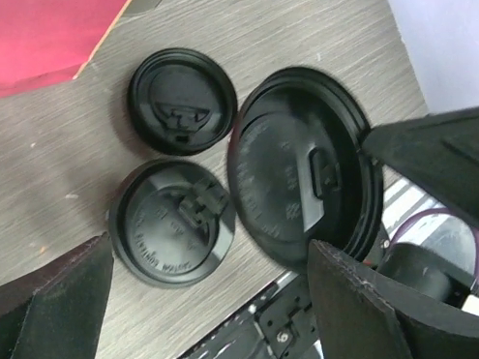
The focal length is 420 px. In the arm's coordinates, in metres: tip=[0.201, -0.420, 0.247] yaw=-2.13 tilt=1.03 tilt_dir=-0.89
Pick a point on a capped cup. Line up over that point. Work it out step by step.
Capped cup: pixel (172, 224)
Going straight down, the gripper lands at: (81, 237)
Error right in the picture ≈ 0.039 m
Error up in the picture ≈ 0.010 m
Picture right, in the arm's axes = (cos(yaw), sin(yaw)) = (cos(-2.13), sin(-2.13)) = (-0.531, -0.848)
Picture up, in the arm's axes = (-sin(yaw), cos(yaw)) = (0.848, -0.531)
Move = error right × picture right + error up × picture up = 0.039 × (-0.531, -0.848) + 0.010 × (0.848, -0.531) = (-0.012, -0.038) m
New position = tip + move = (0.201, -0.420) + (-0.012, -0.038) = (0.189, -0.458) m
Length of the move = √((-0.012)² + (-0.038)²) = 0.040 m
Lined up to begin with (within 0.02 m)? 0.040 ≥ 0.02, so no
